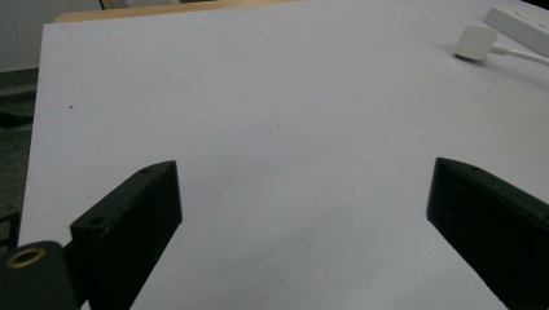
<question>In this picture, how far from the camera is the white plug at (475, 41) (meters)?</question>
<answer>0.334 meters</answer>
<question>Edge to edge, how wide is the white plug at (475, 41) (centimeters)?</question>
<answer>3.7 centimeters</answer>
